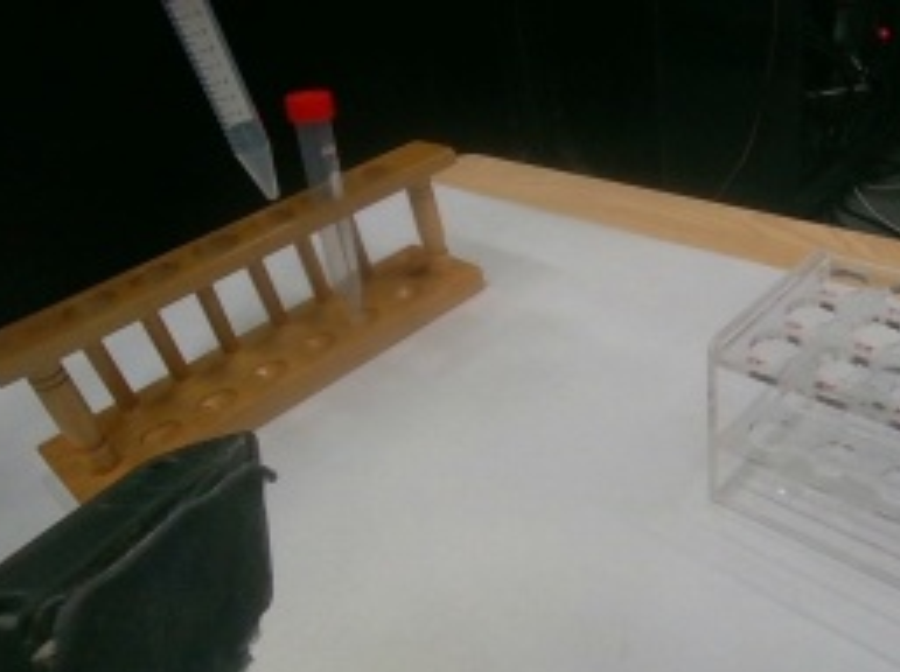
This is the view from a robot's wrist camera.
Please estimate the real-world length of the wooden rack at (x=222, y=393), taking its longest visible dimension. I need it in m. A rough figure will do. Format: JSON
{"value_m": 0.22}

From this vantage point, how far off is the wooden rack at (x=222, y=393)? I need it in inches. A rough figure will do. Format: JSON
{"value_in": 15}

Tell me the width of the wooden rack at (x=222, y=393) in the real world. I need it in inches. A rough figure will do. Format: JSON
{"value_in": 3}

